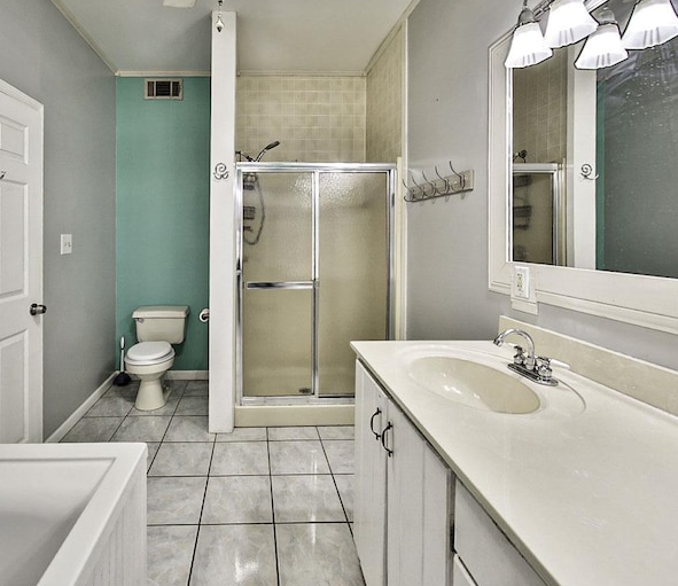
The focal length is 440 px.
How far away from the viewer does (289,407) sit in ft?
9.91

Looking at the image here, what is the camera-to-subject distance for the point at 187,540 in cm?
184

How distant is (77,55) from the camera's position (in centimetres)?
297

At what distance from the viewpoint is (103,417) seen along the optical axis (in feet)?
10.2

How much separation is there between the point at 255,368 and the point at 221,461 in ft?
2.18

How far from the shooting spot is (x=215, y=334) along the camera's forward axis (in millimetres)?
2883

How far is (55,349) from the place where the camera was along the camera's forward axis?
2.73m

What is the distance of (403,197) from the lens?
114 inches

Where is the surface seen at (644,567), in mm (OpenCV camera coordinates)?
(343, 308, 502)

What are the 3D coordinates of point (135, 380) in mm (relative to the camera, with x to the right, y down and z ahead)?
(-1779, 762, 3895)

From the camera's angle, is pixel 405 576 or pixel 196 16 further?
pixel 196 16

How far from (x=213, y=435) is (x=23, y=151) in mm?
1925

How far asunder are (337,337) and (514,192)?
1.71 m

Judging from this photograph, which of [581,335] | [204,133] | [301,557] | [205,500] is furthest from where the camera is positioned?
[204,133]

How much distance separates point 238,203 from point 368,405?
1891mm

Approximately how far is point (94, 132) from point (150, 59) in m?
0.77

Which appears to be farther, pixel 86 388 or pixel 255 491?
pixel 86 388

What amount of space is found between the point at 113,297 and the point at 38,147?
166 centimetres

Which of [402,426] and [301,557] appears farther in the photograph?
[301,557]

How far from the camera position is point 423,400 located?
103cm

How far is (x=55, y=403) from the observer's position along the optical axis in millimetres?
2747

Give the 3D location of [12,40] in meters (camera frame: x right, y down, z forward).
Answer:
(-1.62, -1.25, 2.17)

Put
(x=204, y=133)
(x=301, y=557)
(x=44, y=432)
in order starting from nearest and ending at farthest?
(x=301, y=557)
(x=44, y=432)
(x=204, y=133)
